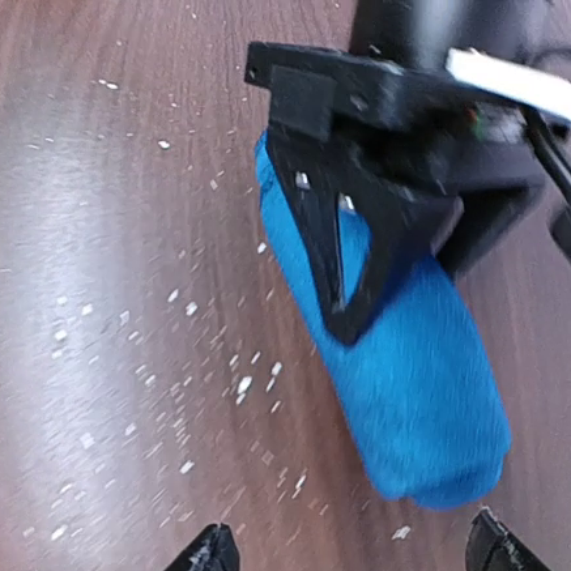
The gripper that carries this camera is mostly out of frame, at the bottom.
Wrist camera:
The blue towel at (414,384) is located 6cm from the end effector's fingertips.
